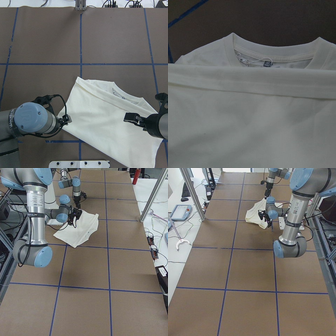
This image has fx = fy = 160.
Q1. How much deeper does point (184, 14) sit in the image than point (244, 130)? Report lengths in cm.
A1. 6.9

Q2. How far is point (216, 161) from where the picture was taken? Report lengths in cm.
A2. 32.3

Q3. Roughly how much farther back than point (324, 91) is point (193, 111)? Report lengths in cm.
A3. 9.1

